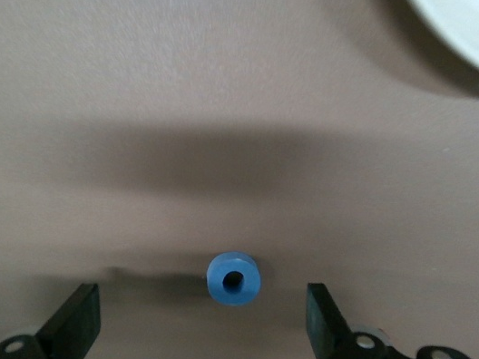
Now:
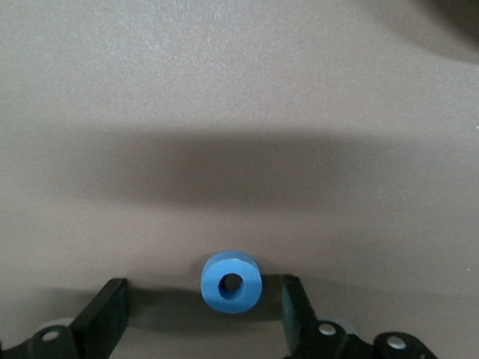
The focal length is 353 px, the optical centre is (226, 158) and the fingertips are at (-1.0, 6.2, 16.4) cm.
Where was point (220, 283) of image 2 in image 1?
[223, 279]
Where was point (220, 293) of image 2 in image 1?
[224, 288]
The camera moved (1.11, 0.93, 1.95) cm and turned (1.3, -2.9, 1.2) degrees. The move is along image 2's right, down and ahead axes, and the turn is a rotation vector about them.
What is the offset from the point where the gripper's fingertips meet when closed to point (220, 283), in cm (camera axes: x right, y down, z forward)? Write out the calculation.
In image 1: (223, 279)
Lens distortion: small
Corrected for the turn = (223, 279) rotated by (-1.3, 2.9, -1.2) degrees = (244, 288)
Parallax in x = 244 − 220 = 24 px
Pixels from centre = 244 − 226 = 18 px
Depth = (focal length × move right − pixels from centre × move ahead) ÷ parallax = (353 × 1.11 − 18 × 1.95) ÷ 24 = (391.83 − 35.1) ÷ 24 = 356.73 ÷ 24 = 14.9 cm
Right of the camera = (x − centre x) × depth ÷ focal length = (220 − 226) × 14.9 ÷ 353 = -0.3 cm
Down from the camera = (y − centre y) × depth ÷ focal length = (283 − 158) × 14.9 ÷ 353 = 5.3 cm
Offset = (right, down, depth) − fingertips = (-0.3, 5.3, 14.9) − (-1.0, 6.2, 16.4) = (0.7, -0.9, -1.5) cm
Would the fingertips close on that exact spot? maybe
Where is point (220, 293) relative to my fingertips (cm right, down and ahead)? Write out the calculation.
In image 1: (224, 288)
Lens distortion: small
Corrected for the turn = (224, 288) rotated by (-1.3, 2.9, -1.2) degrees = (245, 297)
Parallax in x = 245 − 220 = 25 px
Pixels from centre = 245 − 226 = 19 px
Depth = (focal length × move right − pixels from centre × move ahead) ÷ parallax = (353 × 1.11 − 19 × 1.95) ÷ 25 = (391.83 − 37.05) ÷ 25 = 354.78 ÷ 25 = 14.2 cm
Right of the camera = (x − centre x) × depth ÷ focal length = (220 − 226) × 14.2 ÷ 353 = -0.2 cm
Down from the camera = (y − centre y) × depth ÷ focal length = (293 − 158) × 14.2 ÷ 353 = 5.4 cm
Offset = (right, down, depth) − fingertips = (-0.2, 5.4, 14.2) − (-1.0, 6.2, 16.4) = (0.8, -0.8, -2.2) cm
Would the fingertips close on that exact spot? yes
